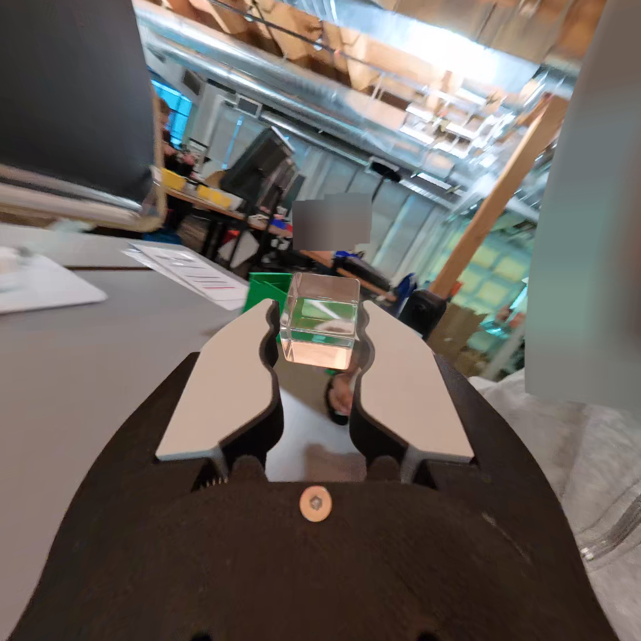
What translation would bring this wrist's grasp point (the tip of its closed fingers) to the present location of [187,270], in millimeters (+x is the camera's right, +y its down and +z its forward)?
(-338, -118, 544)

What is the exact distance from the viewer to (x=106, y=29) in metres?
0.326

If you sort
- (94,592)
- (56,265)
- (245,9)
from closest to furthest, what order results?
1. (94,592)
2. (56,265)
3. (245,9)

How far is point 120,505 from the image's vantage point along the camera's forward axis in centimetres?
5.3

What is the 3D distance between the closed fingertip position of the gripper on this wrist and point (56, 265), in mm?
511

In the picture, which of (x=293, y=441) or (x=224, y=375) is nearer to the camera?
(x=224, y=375)

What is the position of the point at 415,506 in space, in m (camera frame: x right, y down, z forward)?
(0.017, 0.034, 0.049)

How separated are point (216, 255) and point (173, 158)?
1.109 m

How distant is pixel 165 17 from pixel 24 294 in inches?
278.01

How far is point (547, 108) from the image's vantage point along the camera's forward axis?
232.8 centimetres

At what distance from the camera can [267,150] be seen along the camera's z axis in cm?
111.1

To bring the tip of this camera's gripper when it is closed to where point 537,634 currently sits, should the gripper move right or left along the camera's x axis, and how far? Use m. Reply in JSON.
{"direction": "right", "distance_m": 0.031}

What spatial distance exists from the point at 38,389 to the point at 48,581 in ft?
0.947

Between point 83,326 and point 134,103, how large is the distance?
30.3cm

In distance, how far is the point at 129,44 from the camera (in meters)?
0.353

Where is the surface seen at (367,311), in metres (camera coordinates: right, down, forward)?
(0.020, -0.004, 0.114)

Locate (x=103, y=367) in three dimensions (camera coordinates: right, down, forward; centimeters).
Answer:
(-24.0, 5.2, 29.7)

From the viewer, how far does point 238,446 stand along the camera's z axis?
0.065 m

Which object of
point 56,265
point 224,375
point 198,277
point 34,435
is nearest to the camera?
point 224,375

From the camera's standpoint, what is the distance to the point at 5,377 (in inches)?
9.36

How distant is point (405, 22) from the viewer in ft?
6.717

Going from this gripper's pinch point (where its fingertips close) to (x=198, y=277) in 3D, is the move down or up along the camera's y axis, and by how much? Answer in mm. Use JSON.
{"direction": "up", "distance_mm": 100}

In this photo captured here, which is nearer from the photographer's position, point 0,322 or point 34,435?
point 34,435

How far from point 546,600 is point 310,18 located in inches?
218.38

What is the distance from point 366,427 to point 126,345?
0.378 m

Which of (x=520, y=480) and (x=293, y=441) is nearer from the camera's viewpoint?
(x=520, y=480)

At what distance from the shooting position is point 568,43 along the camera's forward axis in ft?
7.252
